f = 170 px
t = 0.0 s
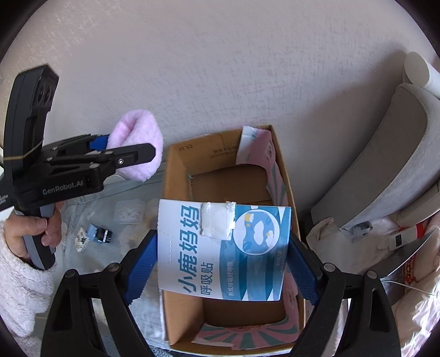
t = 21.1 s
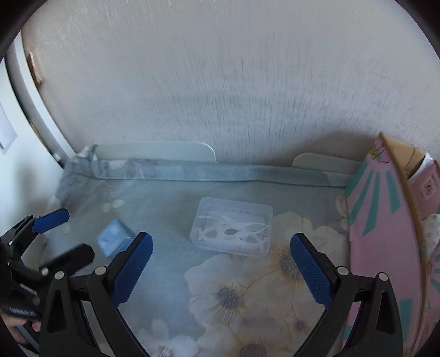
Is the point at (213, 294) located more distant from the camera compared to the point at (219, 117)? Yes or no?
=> No.
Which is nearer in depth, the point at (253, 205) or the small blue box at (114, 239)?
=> small blue box at (114, 239)
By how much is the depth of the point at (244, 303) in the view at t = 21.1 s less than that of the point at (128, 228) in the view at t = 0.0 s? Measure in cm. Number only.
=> 21.5
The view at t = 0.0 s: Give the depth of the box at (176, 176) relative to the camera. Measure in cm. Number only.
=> 27.9
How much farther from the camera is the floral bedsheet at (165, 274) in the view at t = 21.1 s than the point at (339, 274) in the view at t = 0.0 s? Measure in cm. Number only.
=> 9.8
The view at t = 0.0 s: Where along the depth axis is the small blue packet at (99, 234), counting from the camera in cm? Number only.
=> 33.1
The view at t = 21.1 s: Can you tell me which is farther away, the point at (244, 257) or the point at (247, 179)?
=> point at (247, 179)
